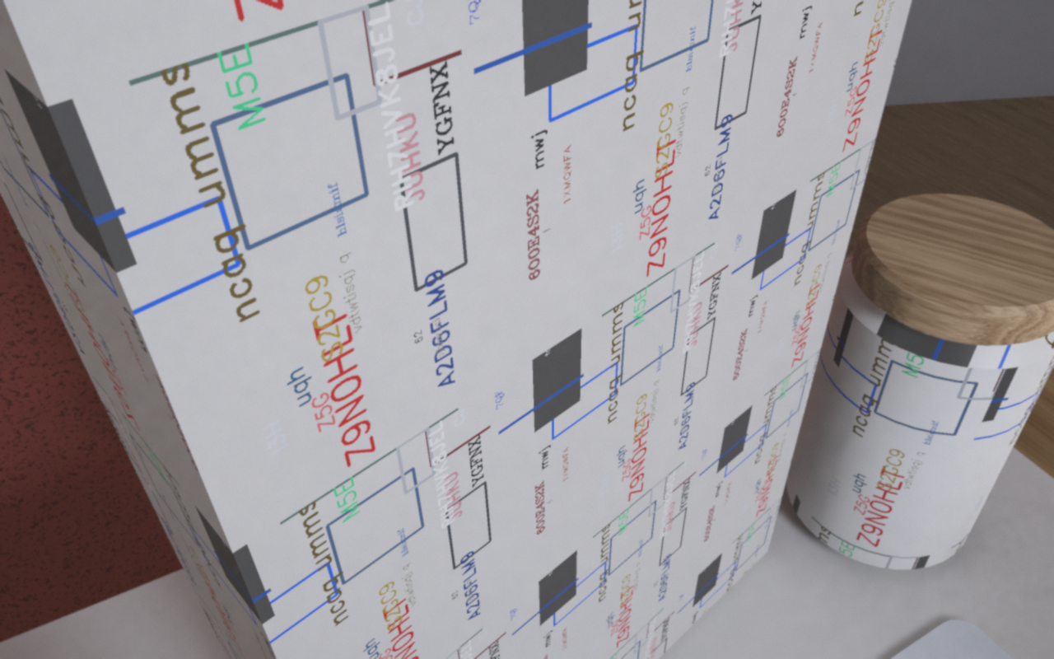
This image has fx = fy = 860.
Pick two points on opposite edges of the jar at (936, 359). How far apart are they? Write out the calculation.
Real size ≈ 13.9 cm
Endpoints: (882, 567), (978, 198)
Apparent size = sqrt((978 - 882)^2 + (567 - 198)^2) = 381 px
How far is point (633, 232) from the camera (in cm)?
16.6
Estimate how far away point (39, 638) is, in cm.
32.0
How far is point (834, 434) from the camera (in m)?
0.31
